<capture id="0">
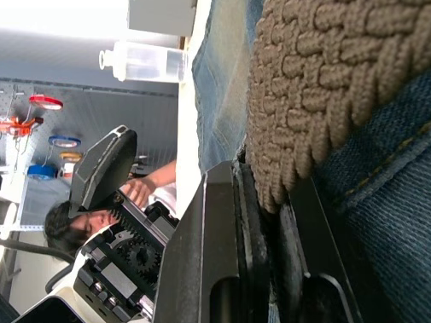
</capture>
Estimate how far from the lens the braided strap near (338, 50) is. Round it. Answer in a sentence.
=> The camera's distance to the braided strap near (338, 50) comes out to 0.05 meters.
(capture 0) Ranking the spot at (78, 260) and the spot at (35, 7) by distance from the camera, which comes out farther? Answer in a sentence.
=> Of the two, the spot at (78, 260) and the spot at (35, 7), the farther is the spot at (35, 7).
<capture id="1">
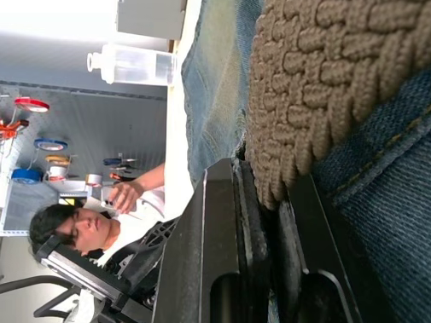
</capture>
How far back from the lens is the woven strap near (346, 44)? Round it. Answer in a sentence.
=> The woven strap near (346, 44) appears at a camera distance of 0.05 meters.
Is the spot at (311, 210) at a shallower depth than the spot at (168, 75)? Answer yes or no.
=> yes
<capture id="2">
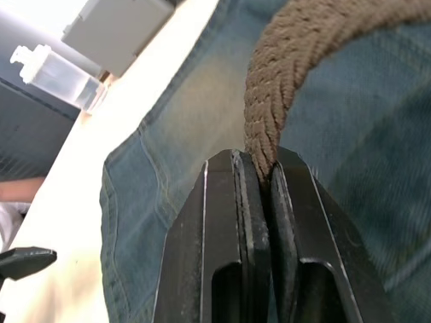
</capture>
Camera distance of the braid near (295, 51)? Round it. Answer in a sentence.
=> The braid near (295, 51) has a depth from the camera of 0.07 meters.
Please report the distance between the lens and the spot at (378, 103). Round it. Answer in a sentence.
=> The estimated depth of the spot at (378, 103) from the camera is 0.15 meters.
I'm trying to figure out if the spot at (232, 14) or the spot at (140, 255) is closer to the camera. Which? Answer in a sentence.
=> Between the spot at (232, 14) and the spot at (140, 255), the lens is nearest to the spot at (140, 255).
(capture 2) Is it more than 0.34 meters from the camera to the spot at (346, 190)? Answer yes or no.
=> no
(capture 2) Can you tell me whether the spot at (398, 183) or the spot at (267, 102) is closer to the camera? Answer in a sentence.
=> Out of the spot at (398, 183) and the spot at (267, 102), closest to the camera is the spot at (267, 102).
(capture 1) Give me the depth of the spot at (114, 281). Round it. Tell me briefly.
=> The spot at (114, 281) is at a depth of 0.19 meters.
